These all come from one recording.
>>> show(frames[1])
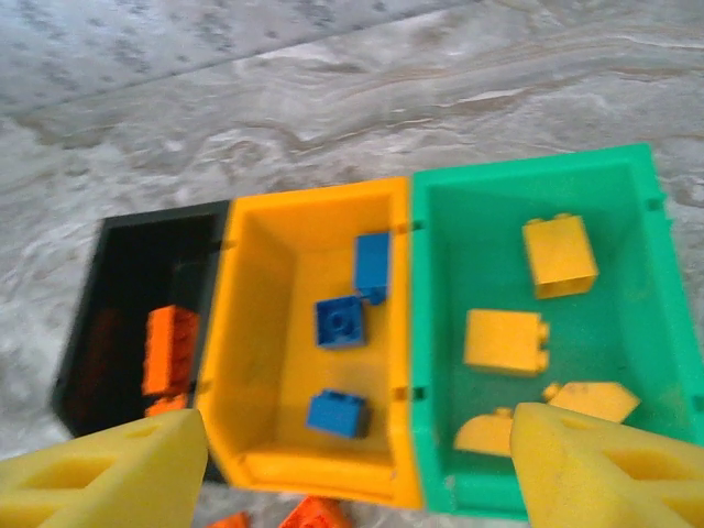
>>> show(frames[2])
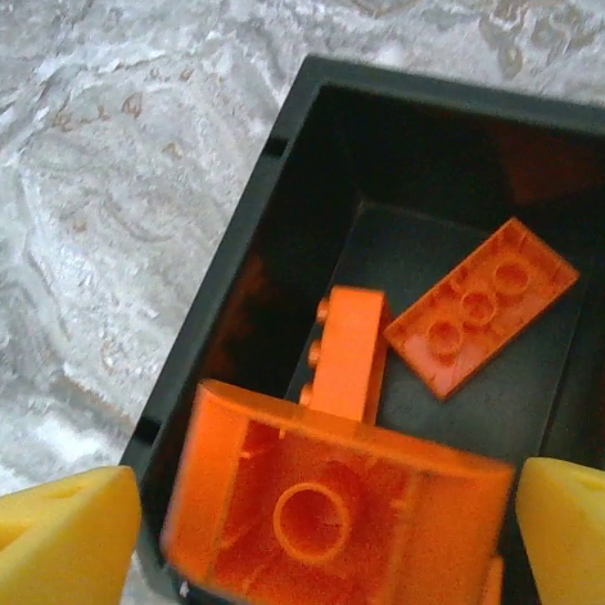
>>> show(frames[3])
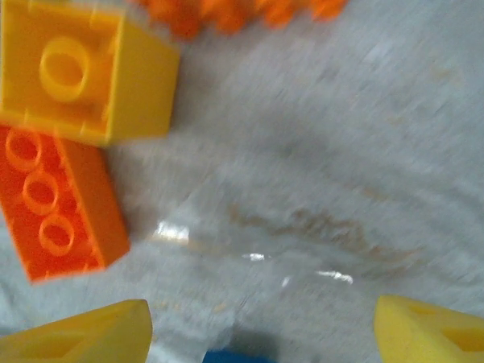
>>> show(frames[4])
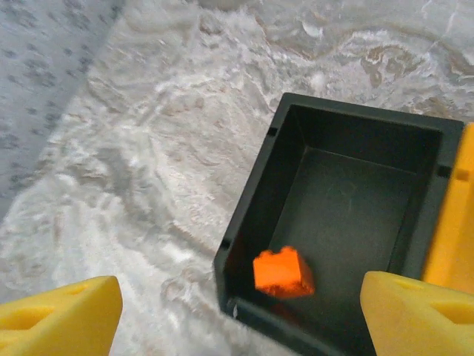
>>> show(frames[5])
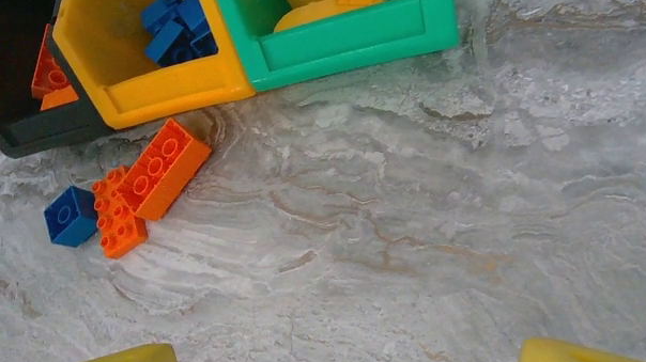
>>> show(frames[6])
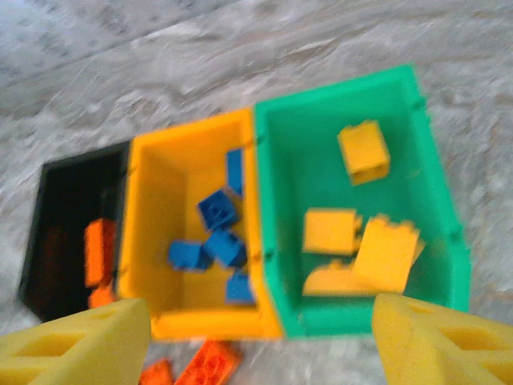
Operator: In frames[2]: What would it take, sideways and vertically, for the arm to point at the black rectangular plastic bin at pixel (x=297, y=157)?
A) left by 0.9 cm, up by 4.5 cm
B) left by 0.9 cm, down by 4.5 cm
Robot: A
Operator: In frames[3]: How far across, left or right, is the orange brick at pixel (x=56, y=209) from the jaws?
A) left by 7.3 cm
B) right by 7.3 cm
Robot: A
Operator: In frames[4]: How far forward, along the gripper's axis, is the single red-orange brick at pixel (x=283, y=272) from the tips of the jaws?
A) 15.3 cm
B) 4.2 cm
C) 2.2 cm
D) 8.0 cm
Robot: D
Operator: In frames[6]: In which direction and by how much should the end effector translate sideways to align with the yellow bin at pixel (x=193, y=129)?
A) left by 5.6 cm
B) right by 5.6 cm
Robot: A
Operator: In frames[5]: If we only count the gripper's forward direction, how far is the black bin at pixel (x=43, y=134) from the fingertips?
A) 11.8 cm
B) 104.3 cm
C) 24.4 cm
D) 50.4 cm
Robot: C
